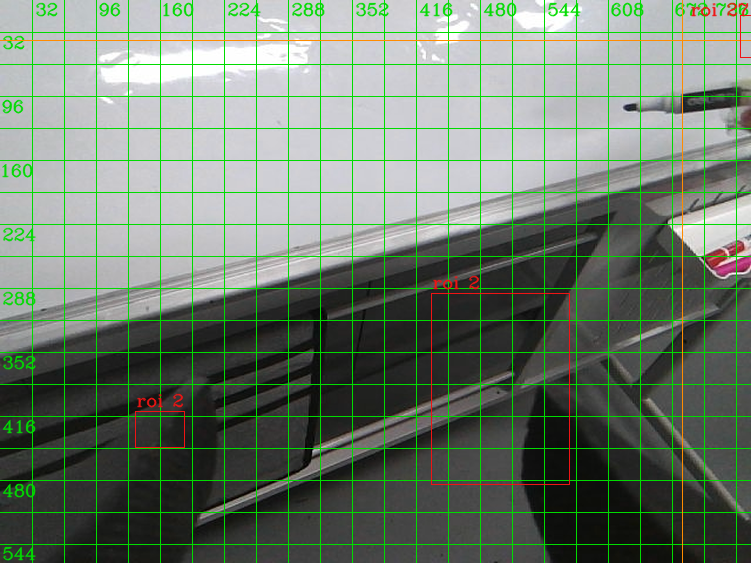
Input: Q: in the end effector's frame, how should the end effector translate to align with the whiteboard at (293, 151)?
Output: Left by 1.7 inches and up by 0.5 inches
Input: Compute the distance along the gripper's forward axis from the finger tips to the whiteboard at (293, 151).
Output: 9.3 inches
